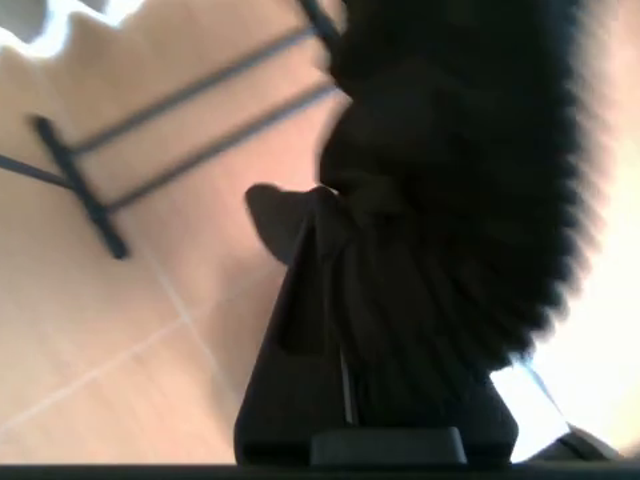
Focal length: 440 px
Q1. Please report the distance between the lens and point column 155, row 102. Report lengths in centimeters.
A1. 112.6 cm from the camera.

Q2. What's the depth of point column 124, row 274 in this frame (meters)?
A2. About 1.110 m from the camera.

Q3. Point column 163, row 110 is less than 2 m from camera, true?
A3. Yep.

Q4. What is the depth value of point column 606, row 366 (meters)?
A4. The depth is 1.296 m.

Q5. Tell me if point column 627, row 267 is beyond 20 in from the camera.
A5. Yep.

